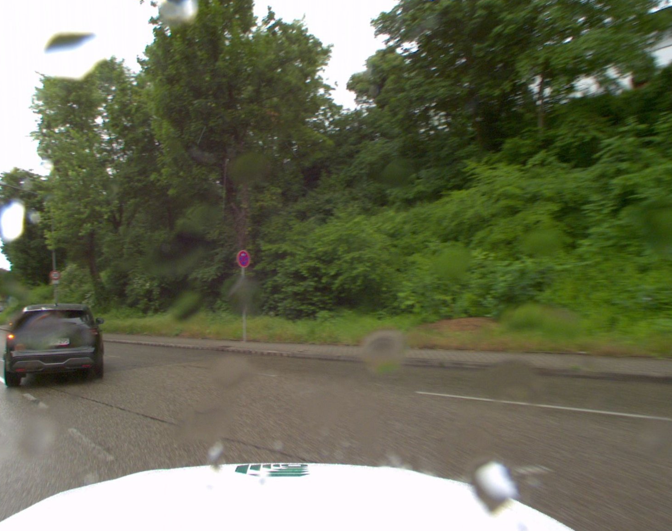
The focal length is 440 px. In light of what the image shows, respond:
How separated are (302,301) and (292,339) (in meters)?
3.13

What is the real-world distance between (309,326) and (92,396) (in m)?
8.01

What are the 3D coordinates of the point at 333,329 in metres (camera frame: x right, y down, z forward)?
(-0.19, 2.08, 14.60)

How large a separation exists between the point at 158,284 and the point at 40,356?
57.7 feet

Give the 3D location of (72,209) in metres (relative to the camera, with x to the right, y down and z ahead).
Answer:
(-15.58, -3.34, 24.26)

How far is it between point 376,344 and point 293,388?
19.0ft

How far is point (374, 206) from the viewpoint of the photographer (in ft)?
96.8

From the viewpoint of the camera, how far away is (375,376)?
8592 millimetres

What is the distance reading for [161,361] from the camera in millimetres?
10926

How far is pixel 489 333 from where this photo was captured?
1244cm

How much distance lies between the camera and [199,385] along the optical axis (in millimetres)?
7632

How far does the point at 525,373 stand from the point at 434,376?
1844mm

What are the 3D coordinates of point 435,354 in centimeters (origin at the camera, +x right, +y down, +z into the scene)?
(229, 213, 1109)

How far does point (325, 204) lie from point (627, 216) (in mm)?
17904

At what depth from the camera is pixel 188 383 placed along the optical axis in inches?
309

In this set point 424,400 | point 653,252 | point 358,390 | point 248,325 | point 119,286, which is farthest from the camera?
point 119,286

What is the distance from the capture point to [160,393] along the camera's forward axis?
6.83 metres

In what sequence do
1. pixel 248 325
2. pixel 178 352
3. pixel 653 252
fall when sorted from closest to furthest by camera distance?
pixel 178 352 → pixel 653 252 → pixel 248 325

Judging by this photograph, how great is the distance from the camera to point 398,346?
12.6 m

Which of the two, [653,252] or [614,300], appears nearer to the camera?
[614,300]

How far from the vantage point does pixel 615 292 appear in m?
13.6

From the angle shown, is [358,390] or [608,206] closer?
[358,390]

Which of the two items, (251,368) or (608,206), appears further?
(608,206)
